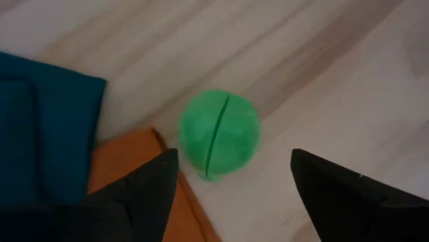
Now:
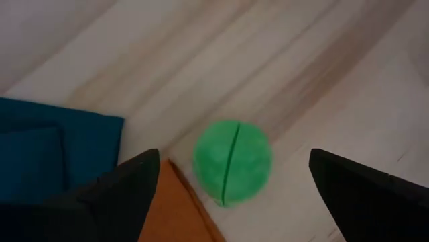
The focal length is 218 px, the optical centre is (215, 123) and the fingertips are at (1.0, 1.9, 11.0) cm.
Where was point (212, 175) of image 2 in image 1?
[197, 147]
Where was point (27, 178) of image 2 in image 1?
out of view
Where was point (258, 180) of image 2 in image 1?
[244, 154]
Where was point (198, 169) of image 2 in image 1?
[183, 139]
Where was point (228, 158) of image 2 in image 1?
[216, 128]
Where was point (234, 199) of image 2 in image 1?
[218, 173]
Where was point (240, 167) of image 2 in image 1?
[226, 139]
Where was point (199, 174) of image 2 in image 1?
[184, 145]
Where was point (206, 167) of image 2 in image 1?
[193, 136]
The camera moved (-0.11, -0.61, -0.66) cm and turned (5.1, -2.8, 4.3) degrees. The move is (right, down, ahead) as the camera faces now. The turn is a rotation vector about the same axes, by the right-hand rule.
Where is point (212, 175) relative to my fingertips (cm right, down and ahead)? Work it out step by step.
Same point in image 1: (197, 147)
Lens distortion: small
With the camera's turn undone = (197, 147) rotated by (-5.1, 2.8, -4.3) degrees = (210, 168)
Disparity in y = 168 − 175 = -7 px, too small to triangulate
Depth ≈ 11.7 cm
Right of the camera = (x − centre x) × depth ÷ focal length = (212 − 215) × 11.7 ÷ 218 = -0.2 cm
Down from the camera = (y − centre y) × depth ÷ focal length = (175 − 123) × 11.7 ÷ 218 = 2.8 cm
Offset = (right, down, depth) − fingertips = (-0.2, 2.8, 11.7) − (1.0, 1.9, 11.0) = (-1.2, 0.9, 0.7) cm
Would the fingertips close on that exact spot? maybe
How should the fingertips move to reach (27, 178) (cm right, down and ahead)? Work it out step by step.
Same point in image 1: out of view, so can't triangulate
Depth ≈ 12.6 cm
Right of the camera = (x − centre x) × depth ÷ focal length = (27 − 215) × 12.6 ÷ 218 = -10.9 cm
Down from the camera = (y − centre y) × depth ÷ focal length = (178 − 123) × 12.6 ÷ 218 = 3.2 cm
Offset = (right, down, depth) − fingertips = (-10.9, 3.2, 12.6) − (1.0, 1.9, 11.0) = (-11.9, 1.3, 1.6) cm
Would the fingertips close on that exact spot? no
